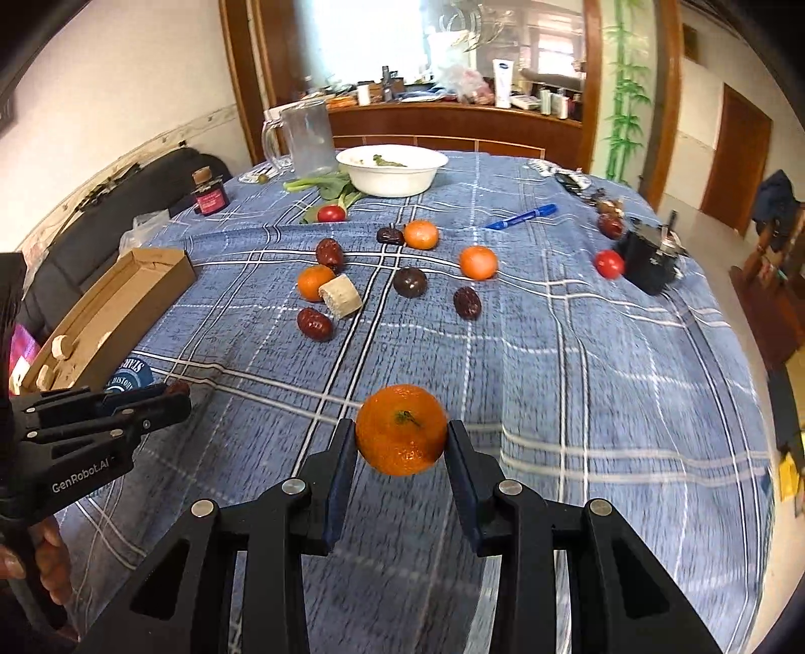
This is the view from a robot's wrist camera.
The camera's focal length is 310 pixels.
Someone behind the camera has a finger on the black cup. Should I tell them to slide it right or left to reach the dark round fruit at 409,281?
Answer: left
Which half of a mirrored copy of this photo contains the black cup, right or left?
Answer: left
